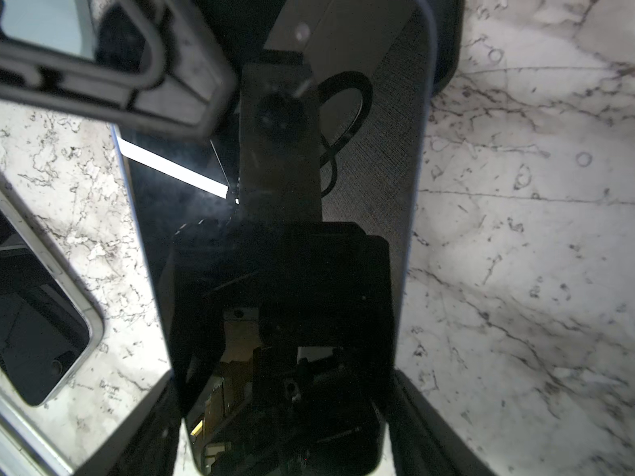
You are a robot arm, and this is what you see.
Input: How far is it, along the gripper's heading, from the fingertips to the phone?
[a] 2.1 cm
[b] 3.6 cm
[c] 6.0 cm
Output: c
Input: Relative to the TCP, is the phone off to the right?
[a] Yes
[b] No
Output: b
